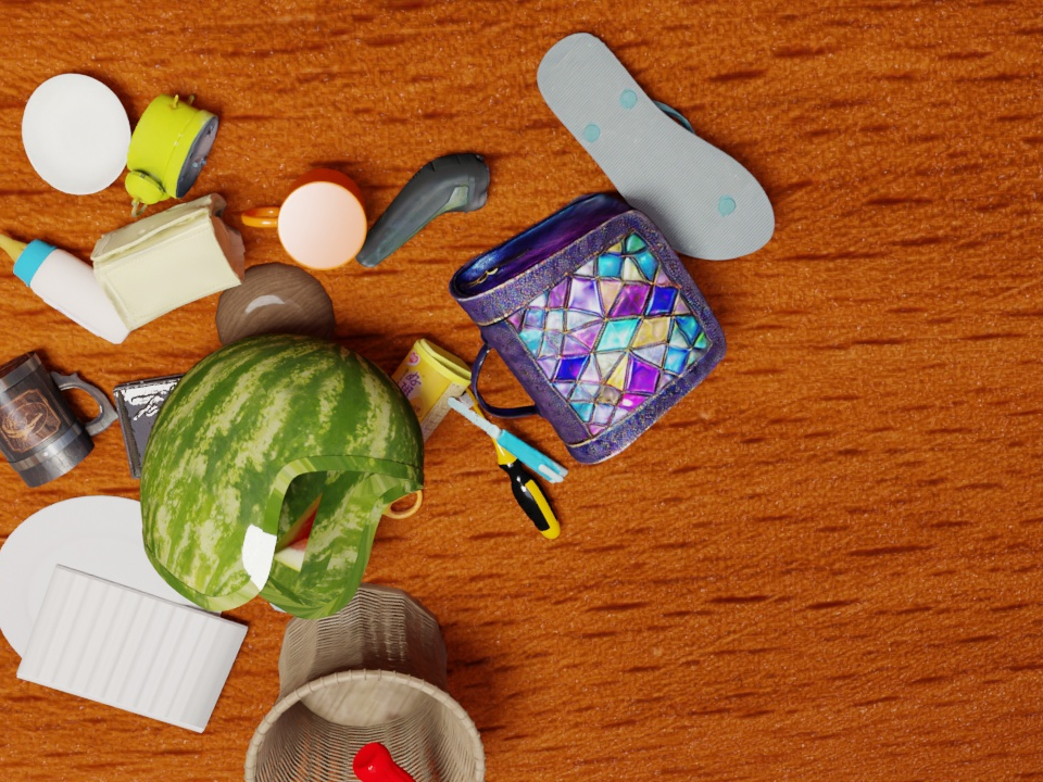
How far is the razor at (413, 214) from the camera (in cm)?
93.7
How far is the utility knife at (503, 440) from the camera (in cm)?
100.3
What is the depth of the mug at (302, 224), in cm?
90.4
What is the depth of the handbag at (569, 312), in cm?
94.0
